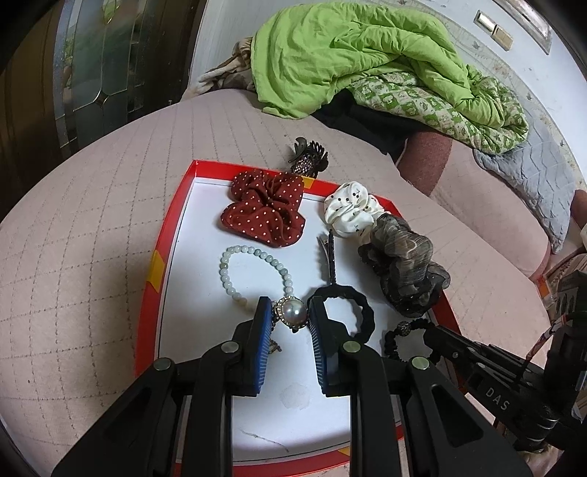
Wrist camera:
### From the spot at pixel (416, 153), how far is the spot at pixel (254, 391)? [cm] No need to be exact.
61 cm

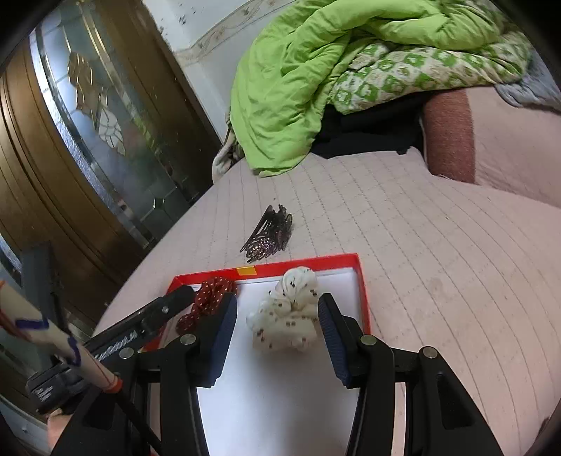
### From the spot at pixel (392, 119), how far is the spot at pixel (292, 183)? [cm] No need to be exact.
26 cm

